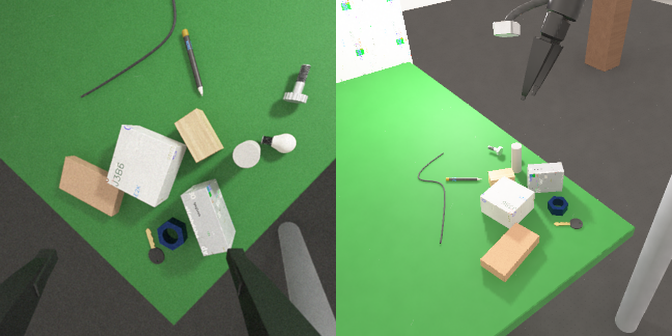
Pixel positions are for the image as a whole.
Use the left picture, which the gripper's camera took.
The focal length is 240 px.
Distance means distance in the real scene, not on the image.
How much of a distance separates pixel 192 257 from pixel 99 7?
1.307 ft

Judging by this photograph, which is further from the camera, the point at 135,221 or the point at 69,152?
the point at 69,152

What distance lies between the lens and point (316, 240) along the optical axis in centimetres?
108.2

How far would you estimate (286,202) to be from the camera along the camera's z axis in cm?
30.0

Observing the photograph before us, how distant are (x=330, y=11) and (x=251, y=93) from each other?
10.8 centimetres

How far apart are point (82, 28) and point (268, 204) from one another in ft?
1.238

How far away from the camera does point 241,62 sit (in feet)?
0.978

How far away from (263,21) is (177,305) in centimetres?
41.4

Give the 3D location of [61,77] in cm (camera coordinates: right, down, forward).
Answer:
(-17.9, -15.3, 39.9)

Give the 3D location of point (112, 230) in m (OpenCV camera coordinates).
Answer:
(-0.096, 0.107, 0.403)

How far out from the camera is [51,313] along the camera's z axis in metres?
1.808

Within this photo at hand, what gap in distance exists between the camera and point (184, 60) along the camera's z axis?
322 mm

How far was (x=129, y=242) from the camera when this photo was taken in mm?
394

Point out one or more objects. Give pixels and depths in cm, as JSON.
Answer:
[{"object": "box", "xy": [145, 163], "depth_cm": 30.8}, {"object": "cylinder", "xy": [246, 153], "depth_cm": 23.8}, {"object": "bolt", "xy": [298, 87], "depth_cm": 26.6}, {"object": "nut", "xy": [168, 237], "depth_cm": 35.7}, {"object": "pen", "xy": [192, 60], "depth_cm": 31.1}, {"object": "block", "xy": [198, 135], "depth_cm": 29.4}]

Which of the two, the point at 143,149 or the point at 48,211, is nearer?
the point at 143,149

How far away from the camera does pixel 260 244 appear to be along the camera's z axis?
3.844ft

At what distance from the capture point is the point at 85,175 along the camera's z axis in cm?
38.0
